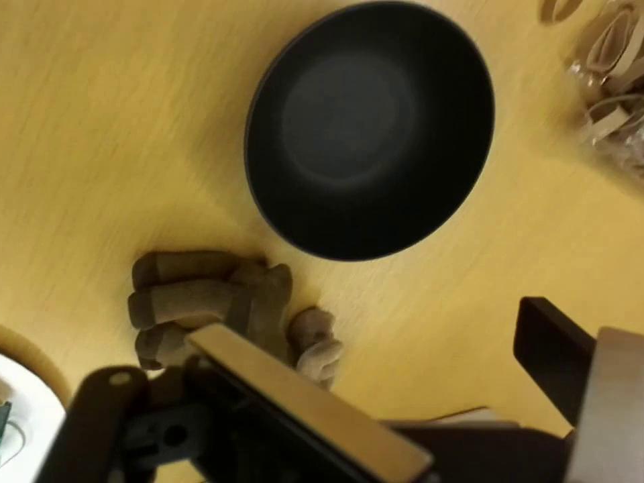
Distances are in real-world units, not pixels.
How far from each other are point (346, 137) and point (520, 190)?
0.608 feet

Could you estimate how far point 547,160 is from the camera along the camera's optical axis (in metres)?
0.453

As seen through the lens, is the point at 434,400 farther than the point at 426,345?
Yes

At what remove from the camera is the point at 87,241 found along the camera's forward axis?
362 millimetres

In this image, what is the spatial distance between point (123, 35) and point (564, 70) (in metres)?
0.340

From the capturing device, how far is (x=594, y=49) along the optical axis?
405mm

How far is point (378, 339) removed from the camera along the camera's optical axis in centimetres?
50.3

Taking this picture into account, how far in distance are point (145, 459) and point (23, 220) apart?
0.300 meters

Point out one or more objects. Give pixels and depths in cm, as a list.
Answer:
- moose (191,302): 35.5 cm

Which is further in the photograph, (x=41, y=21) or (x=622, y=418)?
(x=41, y=21)

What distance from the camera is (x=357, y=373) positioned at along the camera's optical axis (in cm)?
51.8

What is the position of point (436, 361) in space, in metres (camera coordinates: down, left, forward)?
(0.132, -0.124, 0.546)

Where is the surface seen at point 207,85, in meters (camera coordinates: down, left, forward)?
(-0.107, 0.079, 0.335)

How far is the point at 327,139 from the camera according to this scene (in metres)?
0.376

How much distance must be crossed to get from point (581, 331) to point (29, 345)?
0.404m

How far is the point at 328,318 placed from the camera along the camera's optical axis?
17.99 inches

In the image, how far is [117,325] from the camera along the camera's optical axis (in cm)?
40.5

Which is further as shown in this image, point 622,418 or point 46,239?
point 46,239
